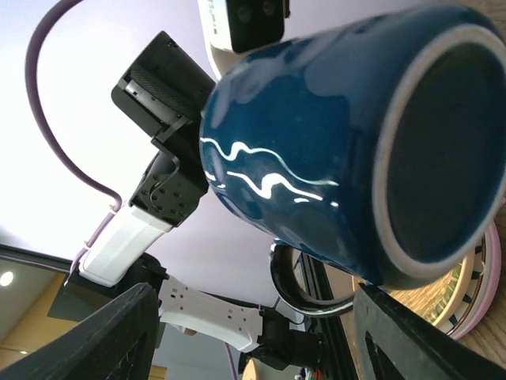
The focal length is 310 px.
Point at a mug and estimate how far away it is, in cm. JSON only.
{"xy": [353, 138], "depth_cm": 7.2}
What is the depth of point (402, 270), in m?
0.083
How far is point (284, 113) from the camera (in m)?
0.090
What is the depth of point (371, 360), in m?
0.081
